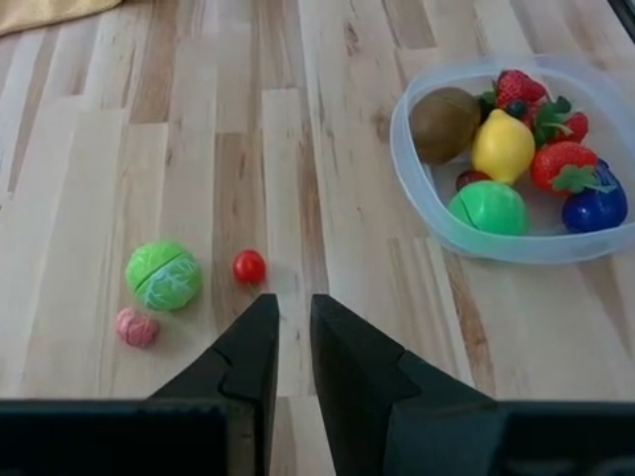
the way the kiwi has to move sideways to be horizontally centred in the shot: left.
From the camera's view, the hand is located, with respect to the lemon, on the left.
